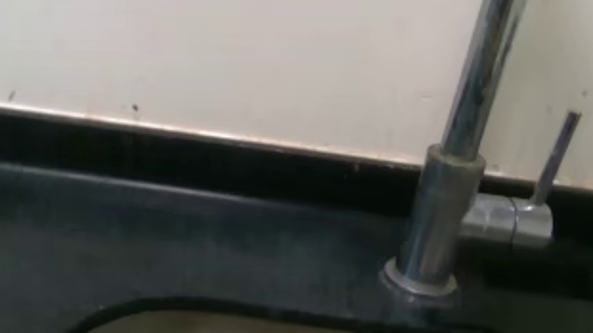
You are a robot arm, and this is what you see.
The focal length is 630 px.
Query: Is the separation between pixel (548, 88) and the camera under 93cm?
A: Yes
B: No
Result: A
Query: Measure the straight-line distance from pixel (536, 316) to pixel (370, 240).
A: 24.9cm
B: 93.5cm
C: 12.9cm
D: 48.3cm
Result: C
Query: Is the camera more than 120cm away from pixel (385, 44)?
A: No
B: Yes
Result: A
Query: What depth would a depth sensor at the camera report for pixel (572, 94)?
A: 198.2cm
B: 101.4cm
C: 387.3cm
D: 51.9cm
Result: D
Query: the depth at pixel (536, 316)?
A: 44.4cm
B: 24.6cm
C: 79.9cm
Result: A
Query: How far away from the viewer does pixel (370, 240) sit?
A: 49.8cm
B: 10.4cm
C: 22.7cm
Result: A
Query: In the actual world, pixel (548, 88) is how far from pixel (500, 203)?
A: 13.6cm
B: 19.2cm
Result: A
